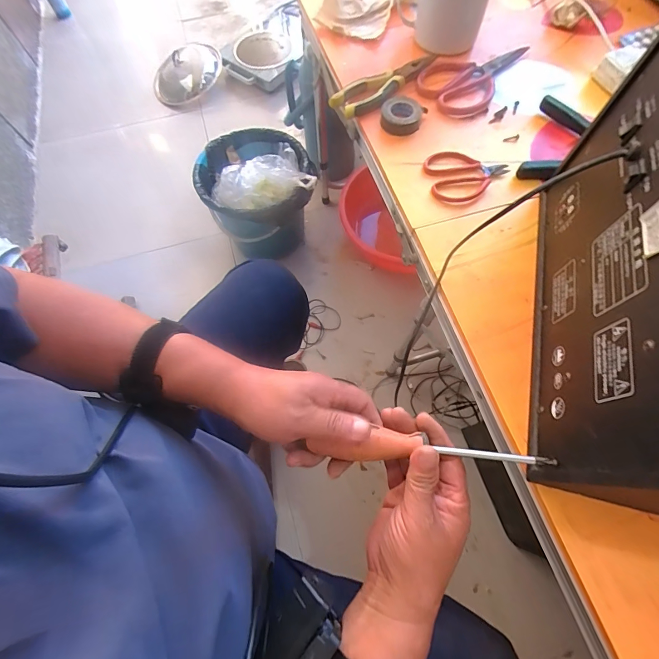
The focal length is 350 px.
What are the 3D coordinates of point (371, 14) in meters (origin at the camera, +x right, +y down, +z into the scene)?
(0.066, -0.490, 0.543)

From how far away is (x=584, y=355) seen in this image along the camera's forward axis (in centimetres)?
28.1

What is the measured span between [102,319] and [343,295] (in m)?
0.74

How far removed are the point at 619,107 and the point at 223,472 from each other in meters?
0.49

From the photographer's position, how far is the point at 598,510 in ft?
1.00

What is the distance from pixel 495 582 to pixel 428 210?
776 millimetres

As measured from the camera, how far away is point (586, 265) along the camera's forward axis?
30.5cm

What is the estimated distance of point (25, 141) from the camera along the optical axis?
119.9cm

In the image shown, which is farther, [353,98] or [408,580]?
[353,98]

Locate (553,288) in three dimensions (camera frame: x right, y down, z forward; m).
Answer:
(0.224, -0.041, 0.349)

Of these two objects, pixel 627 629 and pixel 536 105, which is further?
pixel 536 105

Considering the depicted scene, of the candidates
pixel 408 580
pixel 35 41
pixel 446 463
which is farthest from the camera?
pixel 35 41

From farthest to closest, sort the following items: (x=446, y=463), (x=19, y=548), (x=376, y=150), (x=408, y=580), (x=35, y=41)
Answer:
1. (x=35, y=41)
2. (x=376, y=150)
3. (x=446, y=463)
4. (x=408, y=580)
5. (x=19, y=548)

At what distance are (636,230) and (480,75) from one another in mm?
379

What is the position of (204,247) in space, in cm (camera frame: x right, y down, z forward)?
(-38.5, -25.5, 107.8)

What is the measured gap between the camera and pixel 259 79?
1.26 meters

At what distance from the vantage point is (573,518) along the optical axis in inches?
11.97

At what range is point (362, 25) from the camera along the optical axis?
54.7 centimetres

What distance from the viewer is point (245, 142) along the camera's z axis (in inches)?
36.15

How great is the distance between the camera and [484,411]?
14.73 inches

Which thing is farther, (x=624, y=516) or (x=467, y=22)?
(x=467, y=22)

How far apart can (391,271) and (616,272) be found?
2.458 ft

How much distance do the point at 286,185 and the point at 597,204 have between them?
69.7 cm
